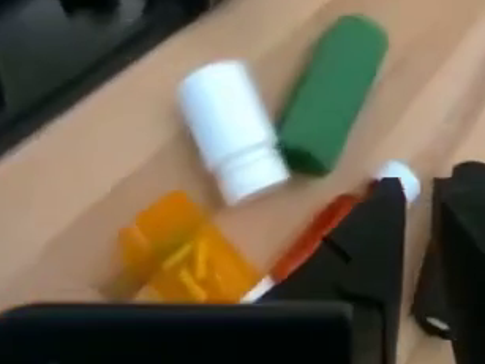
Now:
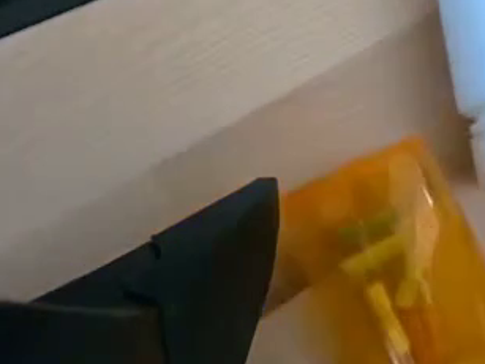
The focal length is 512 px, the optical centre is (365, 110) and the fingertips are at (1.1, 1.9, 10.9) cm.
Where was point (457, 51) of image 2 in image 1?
[198, 142]
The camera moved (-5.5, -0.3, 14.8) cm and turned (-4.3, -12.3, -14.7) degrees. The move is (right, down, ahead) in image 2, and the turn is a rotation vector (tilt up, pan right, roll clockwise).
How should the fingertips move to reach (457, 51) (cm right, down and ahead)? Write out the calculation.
Match in image 1: (198, 142)
Lens distortion: small
Corrected for the turn = (198, 142) rotated by (4.3, 12.3, 14.7) degrees = (314, 75)
Parallax in x = 314 - 457 = -143 px
Pixels from centre = 314 - 365 = -51 px
Depth = (focal length × move right - pixels from centre × move ahead) / parallax = (512 × (-5.5) - (-51) × 14.8) / (-143) = (-2816 - (-754.8)) / (-143) = -2061.2 / (-143) = 14.4 cm
Right of the camera = (x - centre x) × depth / focal length = (457 - 365) × 14.4 / 512 = 2.6 cm
Down from the camera = (y - centre y) × depth / focal length = (51 - 110) × 14.4 / 512 = -1.7 cm
From the fingertips = (right, down, depth) - fingertips = (2.6, -1.7, 14.4) - (1.1, 1.9, 10.9) = (1.5, -3.6, 3.5) cm
Between the fingers? no
